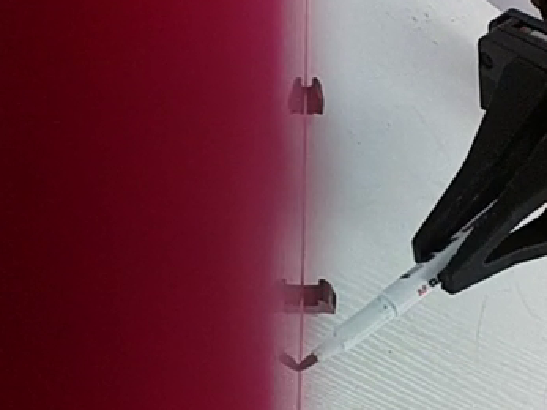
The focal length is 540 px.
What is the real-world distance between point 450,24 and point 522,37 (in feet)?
1.368

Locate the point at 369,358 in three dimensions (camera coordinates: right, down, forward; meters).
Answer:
(0.062, 0.099, 0.333)

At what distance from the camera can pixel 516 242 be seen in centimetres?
17.9

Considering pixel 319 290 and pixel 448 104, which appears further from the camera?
pixel 448 104

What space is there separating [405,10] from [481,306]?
32.2 centimetres

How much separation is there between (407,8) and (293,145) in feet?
0.852

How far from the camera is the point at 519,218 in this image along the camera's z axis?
0.160 meters

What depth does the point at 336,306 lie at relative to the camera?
1.115 feet

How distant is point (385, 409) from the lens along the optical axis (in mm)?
320

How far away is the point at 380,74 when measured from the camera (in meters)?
0.465

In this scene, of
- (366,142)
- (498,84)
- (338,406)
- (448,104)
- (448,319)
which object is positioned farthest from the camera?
(448,104)

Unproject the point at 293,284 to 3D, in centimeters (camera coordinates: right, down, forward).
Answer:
(1.3, 5.0, 33.6)

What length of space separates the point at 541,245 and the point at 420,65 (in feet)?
1.158

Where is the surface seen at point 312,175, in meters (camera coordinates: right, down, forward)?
(0.028, -0.021, 0.381)

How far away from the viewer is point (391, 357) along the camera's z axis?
0.339 m

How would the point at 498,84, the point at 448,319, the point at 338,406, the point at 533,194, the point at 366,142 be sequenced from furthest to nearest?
the point at 366,142, the point at 448,319, the point at 338,406, the point at 498,84, the point at 533,194

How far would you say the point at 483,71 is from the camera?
202mm

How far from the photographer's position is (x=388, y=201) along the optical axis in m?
0.400

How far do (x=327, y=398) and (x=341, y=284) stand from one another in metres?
0.077

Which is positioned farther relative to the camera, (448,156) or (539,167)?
(448,156)

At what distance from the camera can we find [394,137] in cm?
43.4

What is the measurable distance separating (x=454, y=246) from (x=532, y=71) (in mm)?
69
